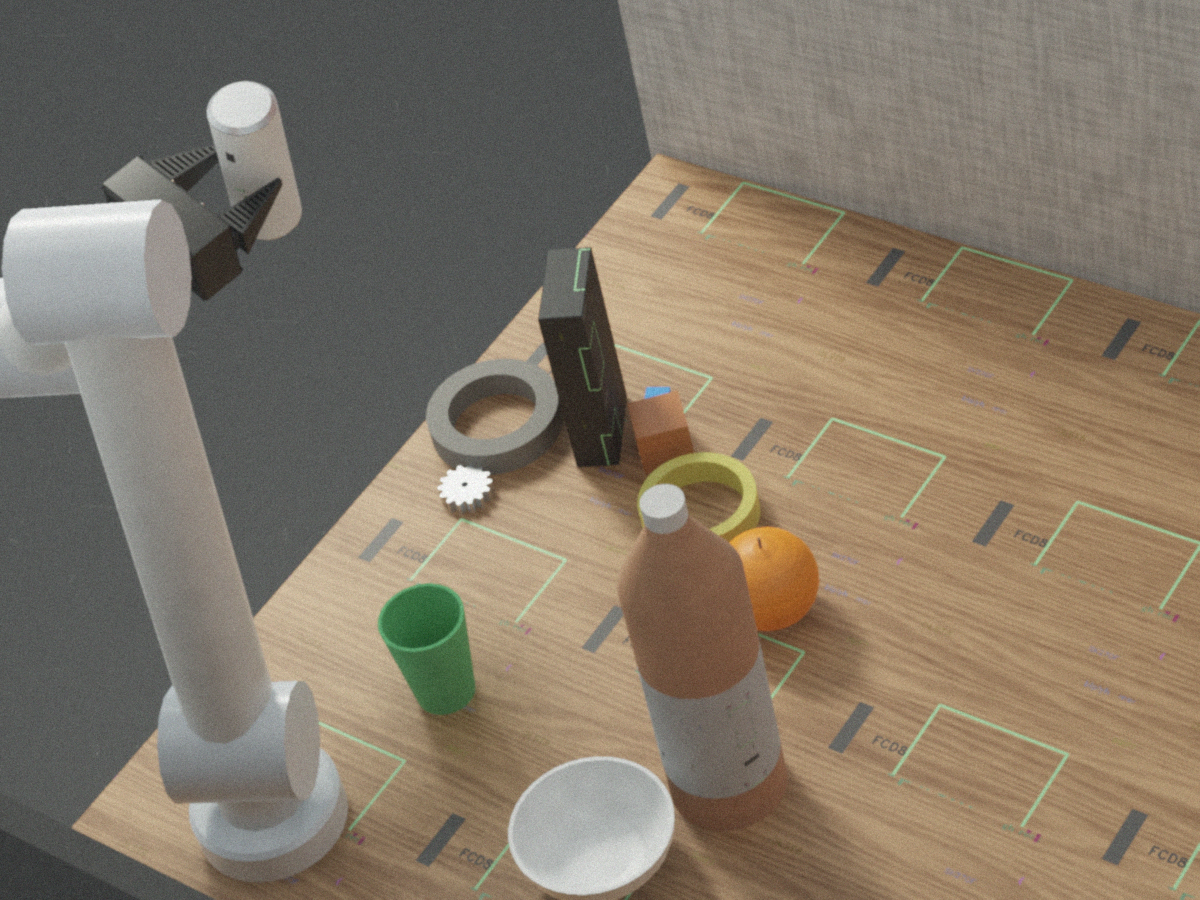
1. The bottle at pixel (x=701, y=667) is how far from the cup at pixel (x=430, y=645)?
27 cm
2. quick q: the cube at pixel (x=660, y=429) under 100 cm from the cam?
nope
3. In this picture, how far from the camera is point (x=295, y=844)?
208 cm
